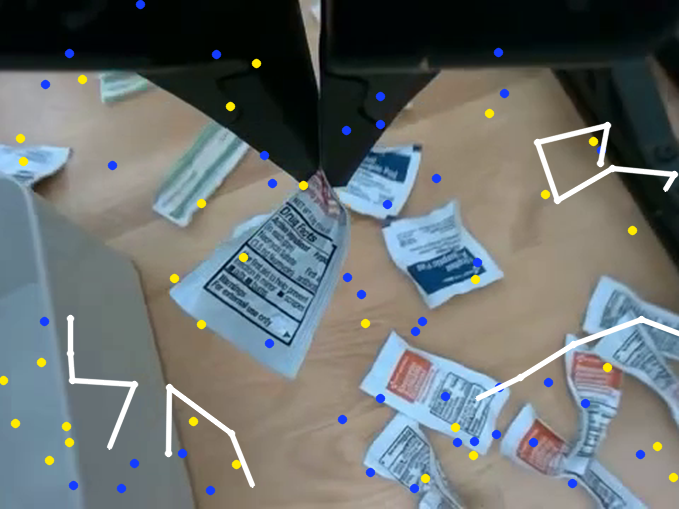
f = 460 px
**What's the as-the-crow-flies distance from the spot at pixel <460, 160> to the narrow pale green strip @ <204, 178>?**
0.147 m

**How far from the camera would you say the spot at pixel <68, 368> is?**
0.167 m

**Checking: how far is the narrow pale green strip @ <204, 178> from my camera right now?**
0.272 m

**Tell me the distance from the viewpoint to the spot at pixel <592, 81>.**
0.217 m

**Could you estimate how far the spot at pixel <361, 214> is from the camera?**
0.247 m

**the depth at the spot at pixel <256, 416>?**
0.224 m

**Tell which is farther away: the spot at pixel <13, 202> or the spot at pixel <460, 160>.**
The spot at pixel <460, 160>

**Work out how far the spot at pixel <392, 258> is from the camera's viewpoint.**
0.233 m

